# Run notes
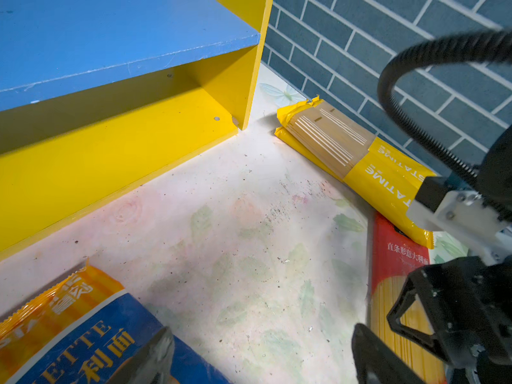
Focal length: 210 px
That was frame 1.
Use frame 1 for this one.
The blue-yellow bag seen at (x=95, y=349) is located fourteen centimetres from the end effector's fingertips.
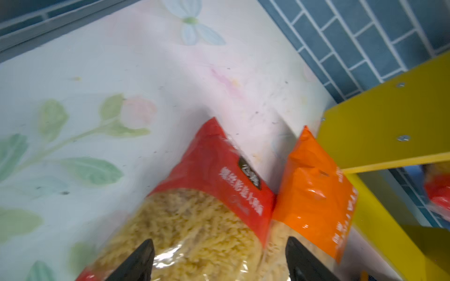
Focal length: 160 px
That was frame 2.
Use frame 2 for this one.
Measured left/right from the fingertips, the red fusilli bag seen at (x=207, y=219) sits one centimetre left.
